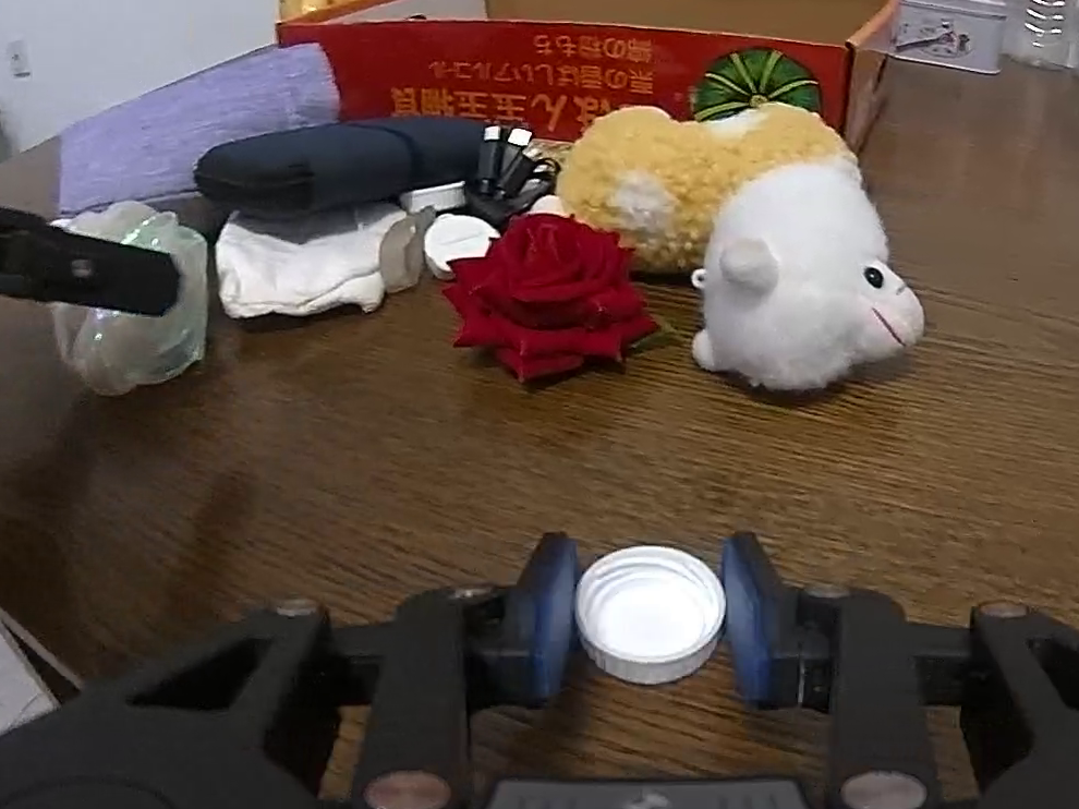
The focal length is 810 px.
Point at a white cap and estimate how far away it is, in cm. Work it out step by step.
Position in the image: (649, 614)
Opposite edges: (650, 545), (650, 685)
Apparent span = 685 - 545 = 140 px
Real span ~ 2.6 cm
Depth = focal length * real span / apparent span = 810 * 2.6 / 140 = 15.0 cm
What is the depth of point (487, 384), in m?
0.234
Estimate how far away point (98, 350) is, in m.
0.211
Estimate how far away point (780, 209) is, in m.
0.226
